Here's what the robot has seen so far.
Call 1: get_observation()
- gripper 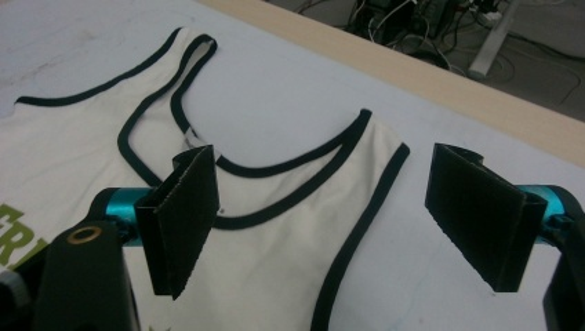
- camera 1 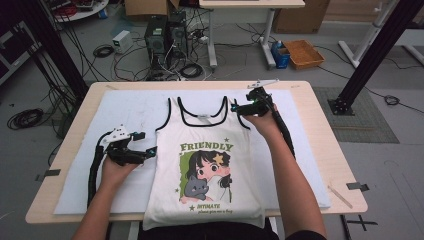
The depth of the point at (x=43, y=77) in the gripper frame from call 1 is 12 in.
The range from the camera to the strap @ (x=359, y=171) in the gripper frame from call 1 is 9 in.
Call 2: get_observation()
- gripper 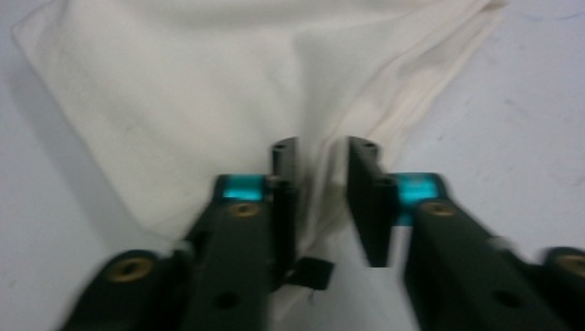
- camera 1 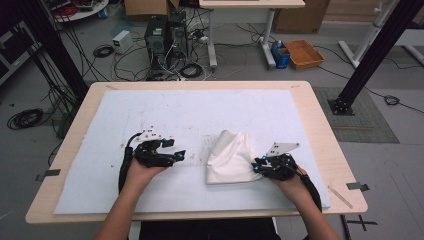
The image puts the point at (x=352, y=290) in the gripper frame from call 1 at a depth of 7 in.
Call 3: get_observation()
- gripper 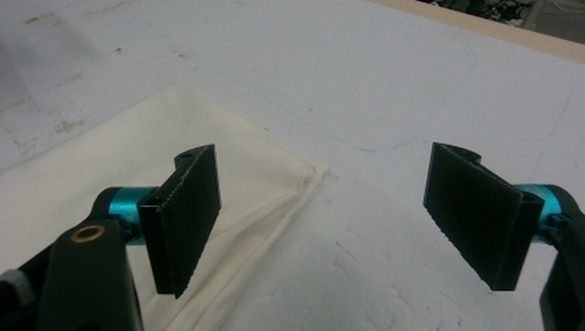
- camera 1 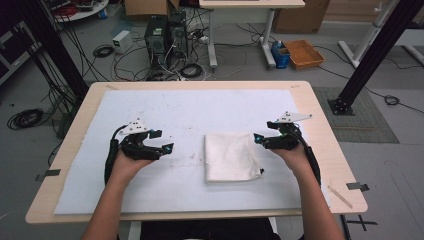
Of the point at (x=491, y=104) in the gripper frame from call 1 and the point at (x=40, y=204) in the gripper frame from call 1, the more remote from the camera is the point at (x=491, y=104) in the gripper frame from call 1.
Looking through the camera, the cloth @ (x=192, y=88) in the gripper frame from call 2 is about 5 in away.
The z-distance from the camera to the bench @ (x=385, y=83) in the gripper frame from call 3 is 10 in.
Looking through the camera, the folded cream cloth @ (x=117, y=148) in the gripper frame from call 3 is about 8 in away.
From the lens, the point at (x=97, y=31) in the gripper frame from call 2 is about 6 in away.
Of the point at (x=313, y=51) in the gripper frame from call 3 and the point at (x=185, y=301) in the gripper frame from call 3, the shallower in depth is the point at (x=185, y=301) in the gripper frame from call 3.
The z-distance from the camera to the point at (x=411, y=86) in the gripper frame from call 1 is 11 in.
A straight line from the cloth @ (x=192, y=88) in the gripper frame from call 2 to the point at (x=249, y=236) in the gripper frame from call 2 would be 3 in long.
